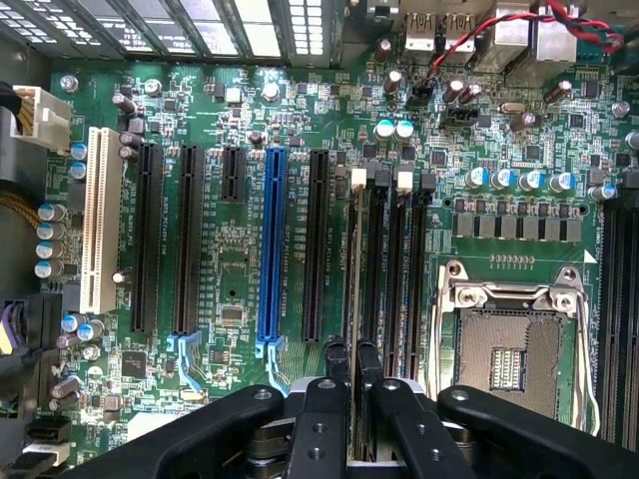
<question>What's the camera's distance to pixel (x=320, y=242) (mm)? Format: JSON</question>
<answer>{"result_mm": 189}</answer>
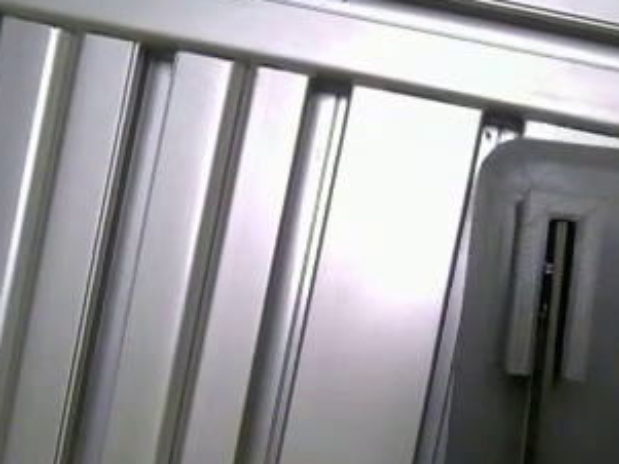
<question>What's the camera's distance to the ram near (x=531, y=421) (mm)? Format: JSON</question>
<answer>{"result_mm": 166}</answer>
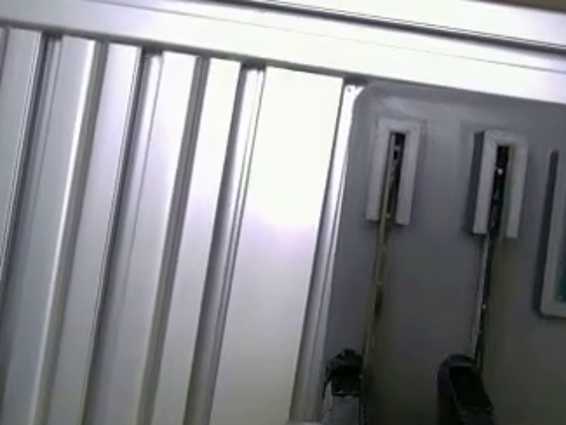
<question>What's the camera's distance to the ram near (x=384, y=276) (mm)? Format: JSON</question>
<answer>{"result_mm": 247}</answer>
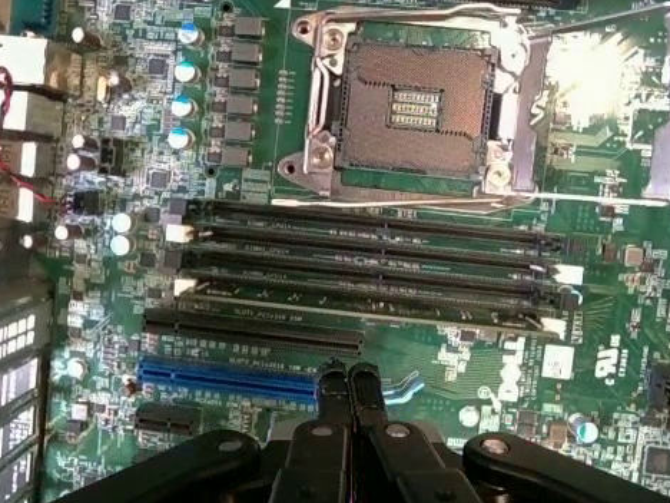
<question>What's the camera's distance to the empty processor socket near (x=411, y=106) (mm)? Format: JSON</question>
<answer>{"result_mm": 222}</answer>
